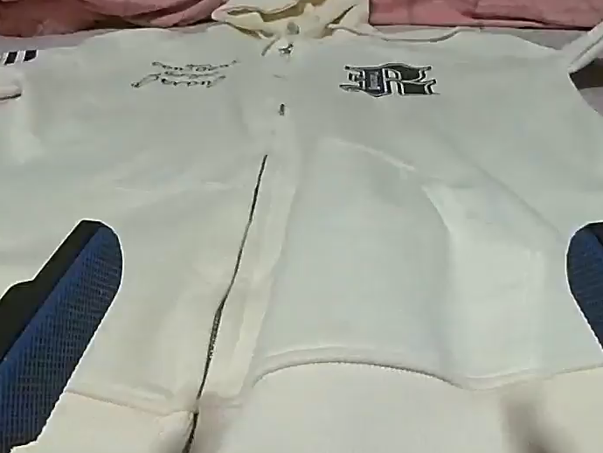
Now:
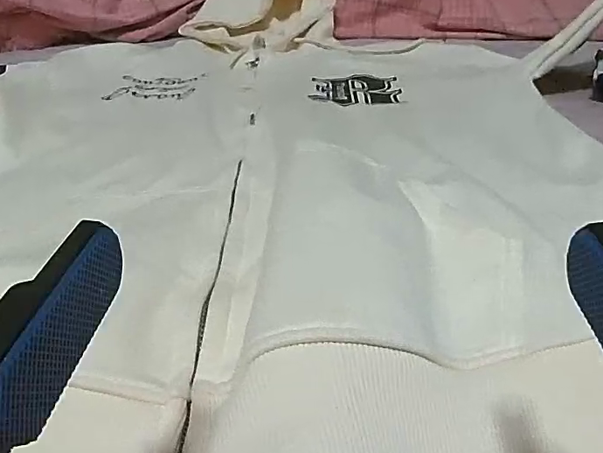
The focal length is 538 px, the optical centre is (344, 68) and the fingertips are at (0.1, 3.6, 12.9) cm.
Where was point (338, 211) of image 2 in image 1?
[358, 216]
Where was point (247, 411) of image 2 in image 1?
[253, 429]
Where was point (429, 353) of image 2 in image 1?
[443, 373]
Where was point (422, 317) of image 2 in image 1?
[438, 334]
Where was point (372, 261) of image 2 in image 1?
[390, 273]
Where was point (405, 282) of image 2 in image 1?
[422, 296]
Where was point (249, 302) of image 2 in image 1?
[262, 311]
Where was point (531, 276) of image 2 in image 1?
[554, 293]
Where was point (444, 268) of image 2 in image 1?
[465, 281]
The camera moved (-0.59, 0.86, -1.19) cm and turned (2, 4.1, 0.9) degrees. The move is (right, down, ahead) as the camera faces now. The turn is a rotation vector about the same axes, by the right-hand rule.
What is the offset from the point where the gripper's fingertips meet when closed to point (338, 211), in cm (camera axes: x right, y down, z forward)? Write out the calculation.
Match in image 1: (358, 216)
Lens distortion: small
With the camera's turn undone = (358, 216) rotated by (-2, -4.1, -0.9) degrees = (322, 237)
Disparity in y = 237 − 211 = 26 px
Pixels from centre = 237 − 68 = 169 px
Depth = (focal length × move down − pixels from centre × move ahead) / disparity = (538 × 0.86 − 169 × (-1.19)) / 26 = (462.68 − (-201.11)) / 26 = 663.79 / 26 = 25.5 cm
Right of the camera = (x − centre x) × depth / focal length = (338 − 344) × 25.5 / 538 = -0.3 cm
Down from the camera = (y − centre y) × depth / focal length = (211 − 68) × 25.5 / 538 = 6.8 cm
Offset = (right, down, depth) − fingertips = (-0.3, 6.8, 25.5) − (0.1, 3.6, 12.9) = (-0.4, 3.2, 12.6) cm
If I closed now, would that point be between the fingertips? no
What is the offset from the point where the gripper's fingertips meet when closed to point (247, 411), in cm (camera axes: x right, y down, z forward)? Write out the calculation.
Match in image 1: (253, 429)
Lens distortion: too large to triangulate
Depth ≈ 14.3 cm
Right of the camera ≈ -3.1 cm
Down from the camera ≈ 10.8 cm
Offset = (right, down, depth) − fingertips = (-3.1, 10.8, 14.3) − (0.1, 3.6, 12.9) = (-3.2, 7.2, 1.4) cm
If I closed now, would that point be between the fingertips? no
